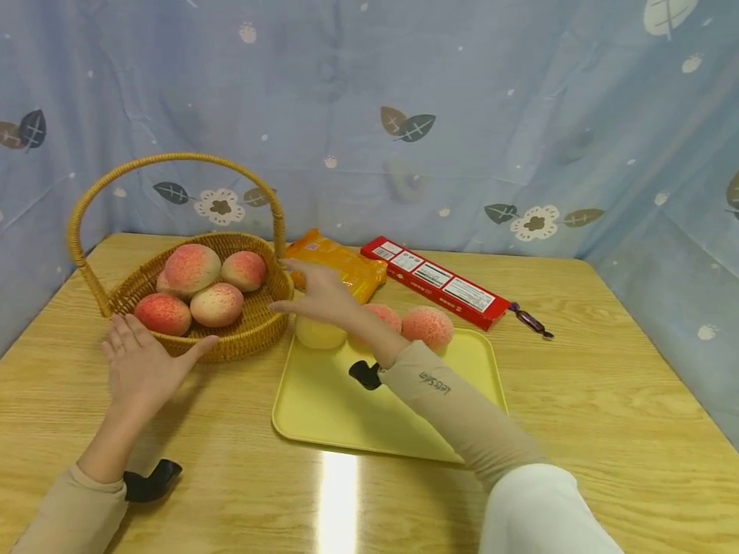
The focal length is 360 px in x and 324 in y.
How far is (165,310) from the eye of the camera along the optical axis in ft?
1.520

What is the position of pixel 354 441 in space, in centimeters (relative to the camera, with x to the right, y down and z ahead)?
(-1.8, 22.3, 44.0)

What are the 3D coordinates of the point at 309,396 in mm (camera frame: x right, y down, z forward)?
(-80, 176, 470)

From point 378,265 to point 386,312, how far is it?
0.457 ft

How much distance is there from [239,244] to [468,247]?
463mm

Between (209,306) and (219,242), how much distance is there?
162 mm

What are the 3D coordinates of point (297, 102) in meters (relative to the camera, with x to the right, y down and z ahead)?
(-0.111, -0.299, 0.547)

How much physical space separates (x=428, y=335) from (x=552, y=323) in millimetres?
258

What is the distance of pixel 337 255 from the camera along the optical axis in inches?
25.55

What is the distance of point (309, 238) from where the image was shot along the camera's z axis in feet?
2.322

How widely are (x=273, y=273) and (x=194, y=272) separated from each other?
14.7cm

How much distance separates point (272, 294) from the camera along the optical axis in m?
0.594

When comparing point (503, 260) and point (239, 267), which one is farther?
point (503, 260)

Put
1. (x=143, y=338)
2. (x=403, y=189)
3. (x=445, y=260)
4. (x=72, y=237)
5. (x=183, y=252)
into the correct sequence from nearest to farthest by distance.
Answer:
1. (x=72, y=237)
2. (x=143, y=338)
3. (x=183, y=252)
4. (x=403, y=189)
5. (x=445, y=260)

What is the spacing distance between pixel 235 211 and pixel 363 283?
0.295 m

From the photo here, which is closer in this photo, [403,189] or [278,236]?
[278,236]

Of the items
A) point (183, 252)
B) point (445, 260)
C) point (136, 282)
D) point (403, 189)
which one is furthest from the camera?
point (445, 260)

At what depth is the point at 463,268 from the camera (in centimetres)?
75.8

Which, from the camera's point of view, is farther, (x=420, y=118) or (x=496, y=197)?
(x=496, y=197)

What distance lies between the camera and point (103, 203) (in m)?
0.615

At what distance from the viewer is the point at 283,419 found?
17.45 inches

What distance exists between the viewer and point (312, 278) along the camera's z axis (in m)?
0.405

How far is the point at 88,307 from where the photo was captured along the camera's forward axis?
548 millimetres
